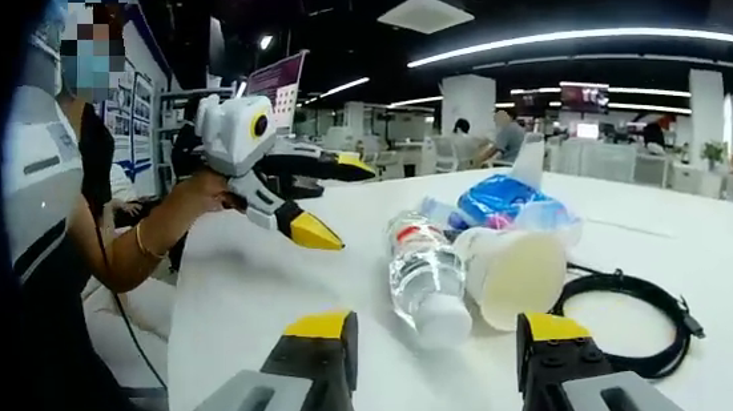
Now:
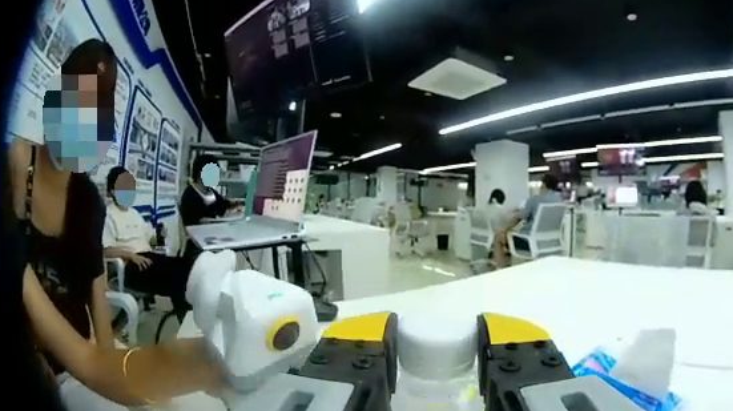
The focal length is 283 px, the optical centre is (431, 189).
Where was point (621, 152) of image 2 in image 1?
[585, 90]
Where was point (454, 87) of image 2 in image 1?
[422, 21]
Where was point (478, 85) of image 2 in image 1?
[446, 21]
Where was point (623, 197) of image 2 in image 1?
[584, 133]
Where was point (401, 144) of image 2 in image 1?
[368, 78]
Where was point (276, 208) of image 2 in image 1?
hidden
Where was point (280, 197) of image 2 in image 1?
hidden
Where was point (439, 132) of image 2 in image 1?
[407, 65]
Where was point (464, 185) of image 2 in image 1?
[431, 119]
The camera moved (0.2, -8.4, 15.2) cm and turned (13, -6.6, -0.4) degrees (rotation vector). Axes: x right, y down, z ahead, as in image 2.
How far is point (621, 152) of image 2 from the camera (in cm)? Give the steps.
Same point in image 1: (585, 90)
Lens distortion: too large to triangulate
Depth ≈ 258.4 cm
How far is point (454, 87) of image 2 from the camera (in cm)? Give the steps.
Same point in image 1: (422, 21)
Lens distortion: too large to triangulate
Depth ≈ 357.5 cm
